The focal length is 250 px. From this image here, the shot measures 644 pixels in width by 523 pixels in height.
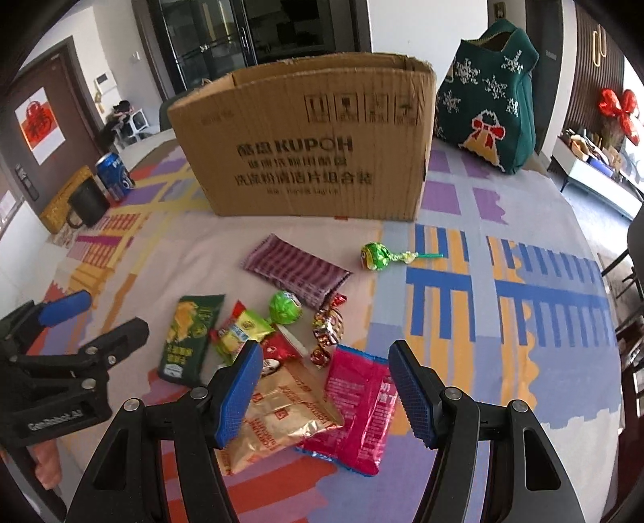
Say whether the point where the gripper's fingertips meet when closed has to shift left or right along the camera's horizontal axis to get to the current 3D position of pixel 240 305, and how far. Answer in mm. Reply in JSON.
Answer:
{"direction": "left", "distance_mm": 67}

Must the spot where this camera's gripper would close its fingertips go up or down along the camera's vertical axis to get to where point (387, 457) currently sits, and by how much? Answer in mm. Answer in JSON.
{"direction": "down", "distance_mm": 81}

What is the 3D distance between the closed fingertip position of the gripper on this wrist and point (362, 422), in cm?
5.5

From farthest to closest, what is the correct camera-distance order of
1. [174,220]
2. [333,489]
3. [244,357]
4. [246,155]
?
[174,220]
[246,155]
[333,489]
[244,357]

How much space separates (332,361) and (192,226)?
241 millimetres

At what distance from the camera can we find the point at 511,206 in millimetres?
237

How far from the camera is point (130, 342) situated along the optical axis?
10.7 cm

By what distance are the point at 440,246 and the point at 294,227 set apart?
0.478ft

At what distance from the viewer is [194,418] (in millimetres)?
59

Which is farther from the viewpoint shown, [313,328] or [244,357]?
[313,328]

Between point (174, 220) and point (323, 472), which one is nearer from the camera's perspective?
point (323, 472)

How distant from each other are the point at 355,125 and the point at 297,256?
0.120 metres

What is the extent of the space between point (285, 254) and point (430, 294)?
131mm

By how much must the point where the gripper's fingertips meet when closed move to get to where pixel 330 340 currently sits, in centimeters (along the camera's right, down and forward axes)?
(0.2, 0.6, 3.6)

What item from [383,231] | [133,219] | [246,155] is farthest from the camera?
[133,219]

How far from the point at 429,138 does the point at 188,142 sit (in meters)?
0.212

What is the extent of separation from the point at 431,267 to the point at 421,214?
0.068 m

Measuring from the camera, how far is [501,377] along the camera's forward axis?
0.465 ft

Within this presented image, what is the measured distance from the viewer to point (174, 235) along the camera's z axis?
0.903 feet

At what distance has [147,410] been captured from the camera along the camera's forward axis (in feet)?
0.203

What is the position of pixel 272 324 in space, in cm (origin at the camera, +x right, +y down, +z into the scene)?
(-4.0, 3.6, 18.2)

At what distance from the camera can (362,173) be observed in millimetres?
194

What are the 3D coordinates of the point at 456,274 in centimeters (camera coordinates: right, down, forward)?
(11.5, -0.2, 19.7)

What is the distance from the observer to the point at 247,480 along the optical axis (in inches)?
4.86

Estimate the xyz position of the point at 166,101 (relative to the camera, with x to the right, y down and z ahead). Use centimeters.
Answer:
(-66.0, -72.5, 67.1)

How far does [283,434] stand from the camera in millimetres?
115

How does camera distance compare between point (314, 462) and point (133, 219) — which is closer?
point (314, 462)
